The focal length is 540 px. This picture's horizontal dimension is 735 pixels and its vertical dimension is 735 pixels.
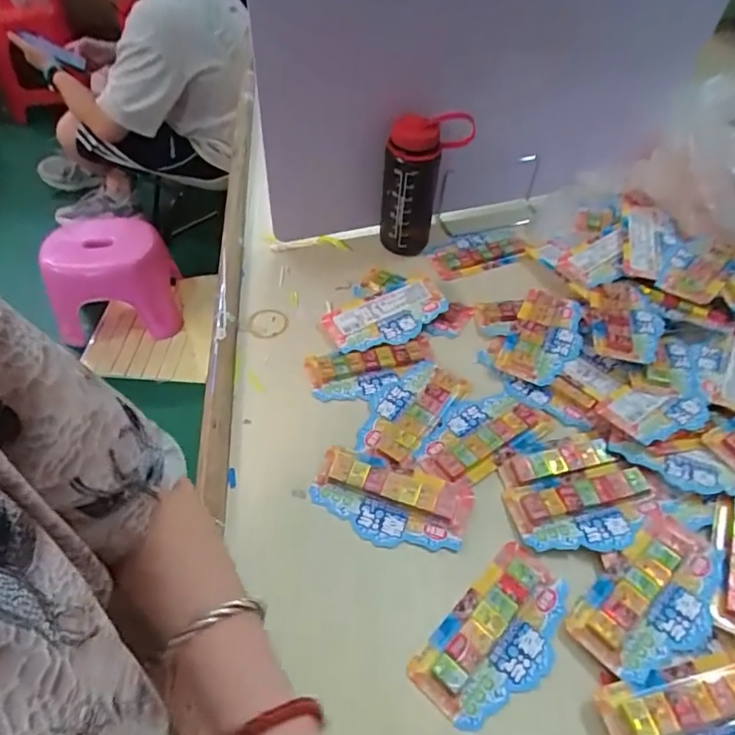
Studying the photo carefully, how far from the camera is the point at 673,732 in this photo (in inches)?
15.06

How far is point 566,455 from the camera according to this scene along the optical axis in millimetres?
531

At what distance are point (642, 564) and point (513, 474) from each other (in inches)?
5.06

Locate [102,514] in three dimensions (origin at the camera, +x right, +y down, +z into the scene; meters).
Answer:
(-0.138, 0.076, 0.282)

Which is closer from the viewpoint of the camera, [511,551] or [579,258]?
[511,551]

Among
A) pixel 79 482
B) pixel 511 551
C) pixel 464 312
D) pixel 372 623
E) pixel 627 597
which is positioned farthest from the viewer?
pixel 464 312

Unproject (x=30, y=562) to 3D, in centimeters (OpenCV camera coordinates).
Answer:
(-13.3, 7.7, 21.5)

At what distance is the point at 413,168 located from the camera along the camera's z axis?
0.624m

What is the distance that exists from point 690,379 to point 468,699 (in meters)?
0.397

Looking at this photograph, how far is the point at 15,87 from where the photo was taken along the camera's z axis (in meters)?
2.243

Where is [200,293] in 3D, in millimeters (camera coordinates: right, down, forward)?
(-477, -210, 1549)

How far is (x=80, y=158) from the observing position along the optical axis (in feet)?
5.042

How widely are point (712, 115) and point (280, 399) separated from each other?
64.7 cm

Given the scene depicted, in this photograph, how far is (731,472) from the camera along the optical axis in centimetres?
50.2

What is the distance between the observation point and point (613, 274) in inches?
26.43

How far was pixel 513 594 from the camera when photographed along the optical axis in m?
0.449

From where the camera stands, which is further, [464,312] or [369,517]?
[464,312]

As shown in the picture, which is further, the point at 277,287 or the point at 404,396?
the point at 277,287

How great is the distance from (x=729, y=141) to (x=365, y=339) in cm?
53.6

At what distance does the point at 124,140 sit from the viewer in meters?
1.499

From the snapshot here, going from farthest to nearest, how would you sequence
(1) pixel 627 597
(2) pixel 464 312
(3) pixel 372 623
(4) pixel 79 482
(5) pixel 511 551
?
1. (2) pixel 464 312
2. (3) pixel 372 623
3. (5) pixel 511 551
4. (1) pixel 627 597
5. (4) pixel 79 482

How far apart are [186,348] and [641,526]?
50.46 inches

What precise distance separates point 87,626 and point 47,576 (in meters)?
0.031
